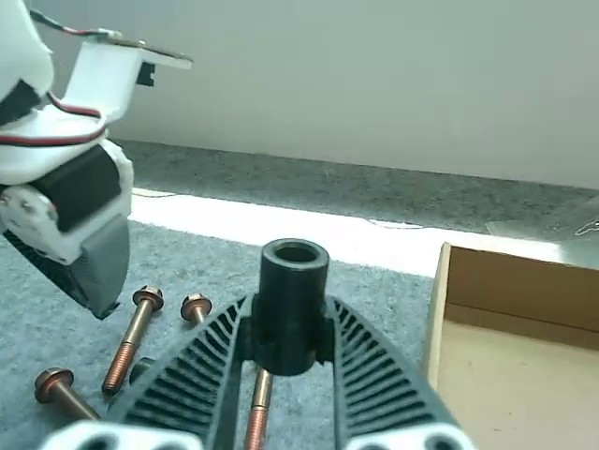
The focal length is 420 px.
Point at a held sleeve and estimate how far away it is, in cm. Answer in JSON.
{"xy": [292, 281], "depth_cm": 10.9}
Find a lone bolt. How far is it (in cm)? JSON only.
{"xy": [255, 412], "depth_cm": 22.2}
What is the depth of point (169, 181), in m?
0.453
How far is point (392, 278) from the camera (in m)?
0.318
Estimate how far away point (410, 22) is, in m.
0.389
